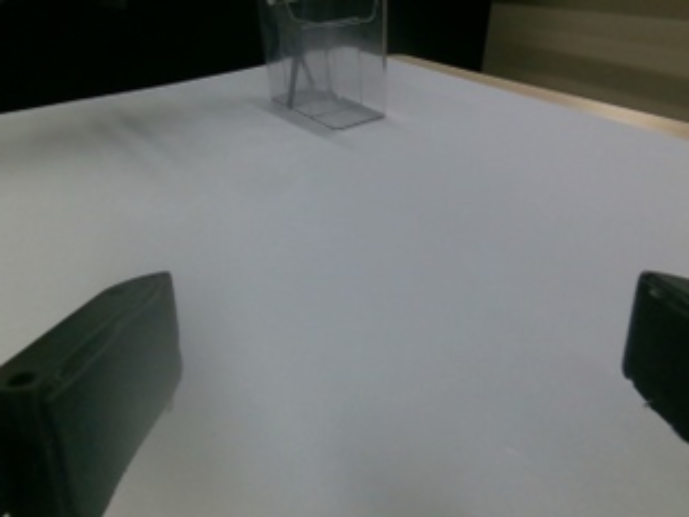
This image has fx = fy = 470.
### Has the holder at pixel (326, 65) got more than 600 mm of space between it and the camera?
no

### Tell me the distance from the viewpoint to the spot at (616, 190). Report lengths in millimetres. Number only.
294

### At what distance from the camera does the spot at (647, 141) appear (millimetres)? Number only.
354

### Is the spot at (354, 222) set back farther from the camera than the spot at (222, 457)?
yes

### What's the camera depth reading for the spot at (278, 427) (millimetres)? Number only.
168

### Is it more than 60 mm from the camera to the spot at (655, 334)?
yes

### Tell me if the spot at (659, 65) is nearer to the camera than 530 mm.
no

